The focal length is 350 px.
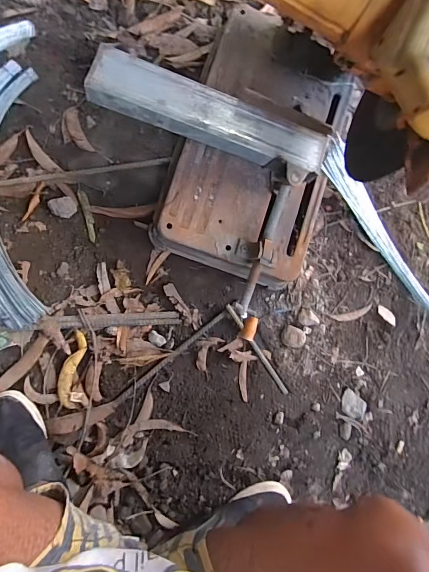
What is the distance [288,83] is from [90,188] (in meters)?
0.407

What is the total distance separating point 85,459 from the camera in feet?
2.003

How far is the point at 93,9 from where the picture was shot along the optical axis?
0.648m

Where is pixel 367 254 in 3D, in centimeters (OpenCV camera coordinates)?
(31.9, -6.6, 73.6)

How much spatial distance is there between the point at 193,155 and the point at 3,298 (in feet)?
1.299

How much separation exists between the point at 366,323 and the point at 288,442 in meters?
0.282

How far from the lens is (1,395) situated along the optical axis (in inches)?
22.84

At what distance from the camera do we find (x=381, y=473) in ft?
2.312

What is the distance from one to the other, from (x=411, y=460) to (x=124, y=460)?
22.25 inches

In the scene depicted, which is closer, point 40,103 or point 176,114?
point 176,114

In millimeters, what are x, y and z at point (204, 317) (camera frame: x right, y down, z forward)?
(-20, 61, 675)

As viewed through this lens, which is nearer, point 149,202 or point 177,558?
point 177,558

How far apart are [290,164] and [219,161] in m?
0.122

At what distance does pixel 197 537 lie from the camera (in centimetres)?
44.9

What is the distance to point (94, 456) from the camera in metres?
0.619

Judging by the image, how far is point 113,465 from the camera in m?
0.619

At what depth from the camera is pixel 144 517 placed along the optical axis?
0.628 meters

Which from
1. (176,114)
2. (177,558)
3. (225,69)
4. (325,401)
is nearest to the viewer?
(177,558)

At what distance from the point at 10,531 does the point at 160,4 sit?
81.7 cm

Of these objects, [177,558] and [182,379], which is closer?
[177,558]

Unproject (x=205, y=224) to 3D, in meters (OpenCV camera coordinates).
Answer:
(-0.016, -0.104, 0.602)

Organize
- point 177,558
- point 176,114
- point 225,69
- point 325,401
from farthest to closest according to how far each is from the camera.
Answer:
point 325,401, point 225,69, point 176,114, point 177,558

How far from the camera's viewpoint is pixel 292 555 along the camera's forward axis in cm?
37.5
